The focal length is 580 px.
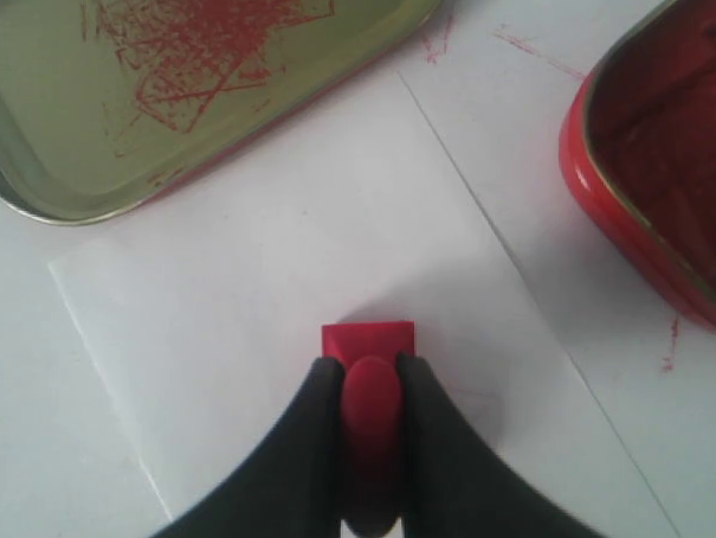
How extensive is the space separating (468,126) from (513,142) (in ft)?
0.041

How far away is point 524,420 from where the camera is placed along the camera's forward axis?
0.477ft

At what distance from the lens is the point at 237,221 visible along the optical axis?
0.493ft

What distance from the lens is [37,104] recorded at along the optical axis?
15.2 centimetres

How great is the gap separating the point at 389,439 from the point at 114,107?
113mm

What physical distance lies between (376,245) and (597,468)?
76mm

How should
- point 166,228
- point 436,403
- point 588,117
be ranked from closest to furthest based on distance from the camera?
point 436,403, point 588,117, point 166,228

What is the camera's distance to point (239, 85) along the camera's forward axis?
152 mm

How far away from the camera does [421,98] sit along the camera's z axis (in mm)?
152

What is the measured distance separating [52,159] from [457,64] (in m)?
0.108

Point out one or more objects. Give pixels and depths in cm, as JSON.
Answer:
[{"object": "red stamp", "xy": [368, 344], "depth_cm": 11.4}, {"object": "white paper", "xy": [292, 286], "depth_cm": 14.9}]

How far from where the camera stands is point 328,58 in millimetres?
151

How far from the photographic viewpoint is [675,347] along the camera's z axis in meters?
0.146

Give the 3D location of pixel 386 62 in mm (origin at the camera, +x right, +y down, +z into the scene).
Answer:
(8, -55, 153)

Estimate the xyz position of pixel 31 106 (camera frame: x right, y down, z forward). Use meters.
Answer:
(-0.084, -0.042, 0.151)

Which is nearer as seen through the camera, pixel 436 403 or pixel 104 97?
pixel 436 403

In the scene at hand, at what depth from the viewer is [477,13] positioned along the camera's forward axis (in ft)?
0.500

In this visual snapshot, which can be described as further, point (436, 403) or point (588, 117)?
point (588, 117)
